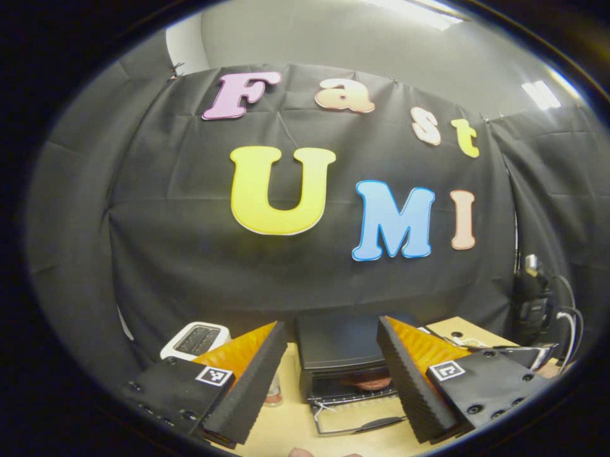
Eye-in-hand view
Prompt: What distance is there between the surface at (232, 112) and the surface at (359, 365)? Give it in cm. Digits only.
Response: 95.6

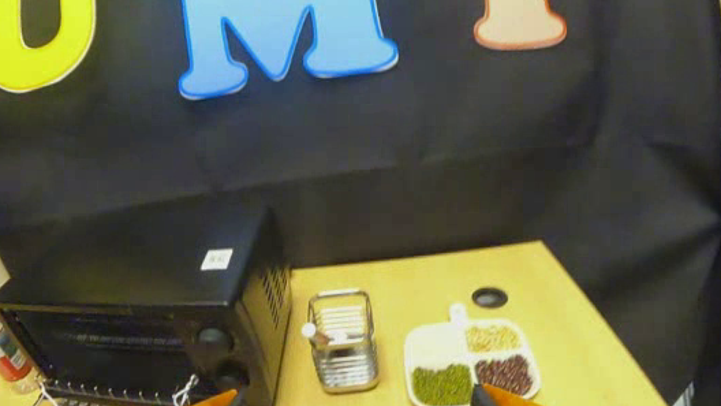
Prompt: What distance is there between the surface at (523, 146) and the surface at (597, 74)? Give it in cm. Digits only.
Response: 20.5

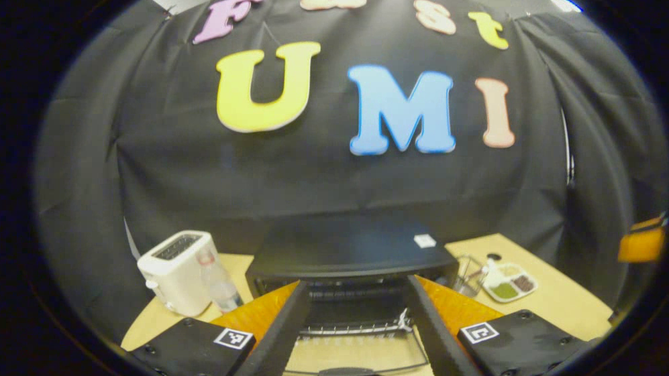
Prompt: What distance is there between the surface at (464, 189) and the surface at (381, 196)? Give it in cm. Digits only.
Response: 30.3

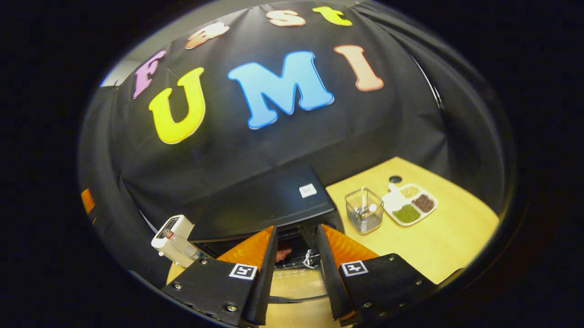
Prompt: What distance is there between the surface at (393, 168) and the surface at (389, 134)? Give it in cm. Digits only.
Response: 17.8

